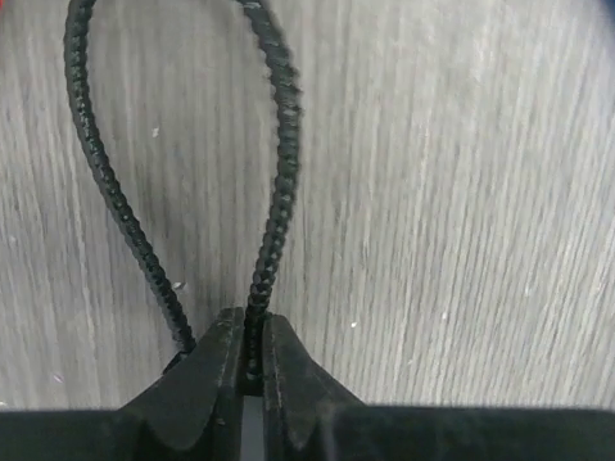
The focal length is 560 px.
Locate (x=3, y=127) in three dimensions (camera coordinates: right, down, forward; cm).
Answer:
(-8.2, -2.8, 14.4)

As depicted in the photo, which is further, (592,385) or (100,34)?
(592,385)

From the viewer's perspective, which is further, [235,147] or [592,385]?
[592,385]

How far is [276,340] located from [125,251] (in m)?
0.064

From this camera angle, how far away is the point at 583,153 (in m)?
0.147

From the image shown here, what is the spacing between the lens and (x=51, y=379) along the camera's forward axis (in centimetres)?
17.1

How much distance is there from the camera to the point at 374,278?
6.25 inches

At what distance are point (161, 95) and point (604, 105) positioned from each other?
0.362 feet

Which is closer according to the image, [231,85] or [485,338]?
[231,85]

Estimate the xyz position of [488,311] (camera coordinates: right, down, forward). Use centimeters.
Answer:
(5.1, 2.3, 16.2)

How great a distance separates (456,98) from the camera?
0.467 feet

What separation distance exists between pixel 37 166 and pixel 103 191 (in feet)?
0.073

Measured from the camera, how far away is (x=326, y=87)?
14.1 centimetres

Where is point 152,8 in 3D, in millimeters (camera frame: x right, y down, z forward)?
(-38, -54, 135)

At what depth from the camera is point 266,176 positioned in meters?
0.149

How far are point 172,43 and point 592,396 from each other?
0.157 metres

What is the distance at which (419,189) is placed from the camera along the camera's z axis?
0.150 meters

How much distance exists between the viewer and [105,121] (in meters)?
0.144

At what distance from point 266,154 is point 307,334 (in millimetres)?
55

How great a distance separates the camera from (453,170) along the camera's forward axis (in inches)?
5.85

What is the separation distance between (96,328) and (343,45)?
108mm
